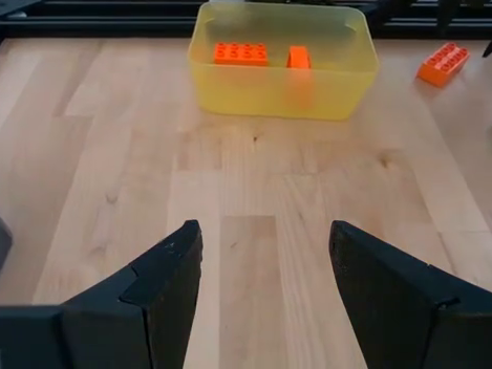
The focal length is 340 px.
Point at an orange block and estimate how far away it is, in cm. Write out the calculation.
Pixel: (443, 65)
Edges: (433, 54), (453, 74)
Span in the image = sqrt((453 - 433)^2 + (74 - 54)^2) = 28 px
Actual span: about 3.5 cm
Depth = focal length * actual span / span in the image = 340 * 3.5 / 28 = 42.5 cm
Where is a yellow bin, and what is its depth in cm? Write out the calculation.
Pixel: (272, 90)
Edges: (188, 55), (377, 65)
Span in the image = sqrt((377 - 188)^2 + (65 - 55)^2) = 189 px
Actual span: about 18.4 cm
Depth = focal length * actual span / span in the image = 340 * 18.4 / 189 = 33.1 cm
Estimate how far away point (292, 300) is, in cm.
25.3
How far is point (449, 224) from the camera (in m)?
0.29
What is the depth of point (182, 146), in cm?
34.3
